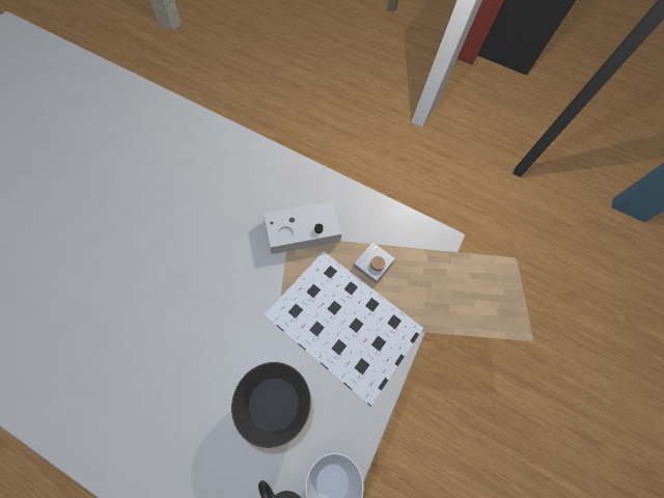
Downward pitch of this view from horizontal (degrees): 63
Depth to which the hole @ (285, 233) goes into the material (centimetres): 0.5
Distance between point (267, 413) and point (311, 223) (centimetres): 42.7
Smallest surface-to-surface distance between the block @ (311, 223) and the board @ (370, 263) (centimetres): 6.6
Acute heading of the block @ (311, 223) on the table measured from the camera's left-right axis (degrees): 15
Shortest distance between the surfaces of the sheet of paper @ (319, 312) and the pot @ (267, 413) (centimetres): 6.4
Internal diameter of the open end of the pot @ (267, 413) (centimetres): 13.9
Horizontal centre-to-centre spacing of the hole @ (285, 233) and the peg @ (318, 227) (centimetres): 8.0
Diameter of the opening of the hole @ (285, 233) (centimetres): 3.7
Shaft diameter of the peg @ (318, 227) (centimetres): 2.1
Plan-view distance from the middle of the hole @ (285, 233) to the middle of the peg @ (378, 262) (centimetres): 23.2
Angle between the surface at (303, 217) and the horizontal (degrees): 0
